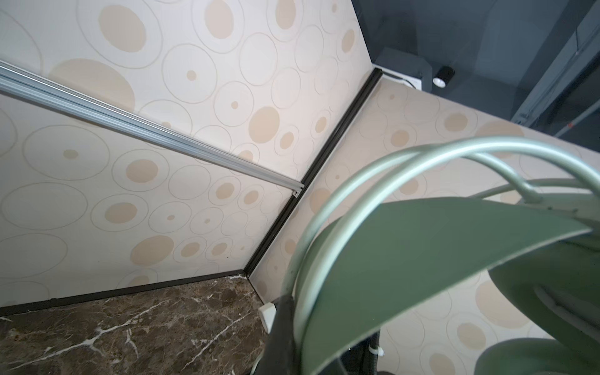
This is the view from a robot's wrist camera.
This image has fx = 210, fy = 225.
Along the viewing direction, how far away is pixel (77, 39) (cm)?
30.5 cm

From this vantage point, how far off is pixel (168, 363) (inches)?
19.1 in

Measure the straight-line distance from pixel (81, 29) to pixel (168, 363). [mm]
621 mm

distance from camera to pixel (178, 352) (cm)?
51.5 cm

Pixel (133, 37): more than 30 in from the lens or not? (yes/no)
no

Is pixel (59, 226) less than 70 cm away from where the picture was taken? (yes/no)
yes

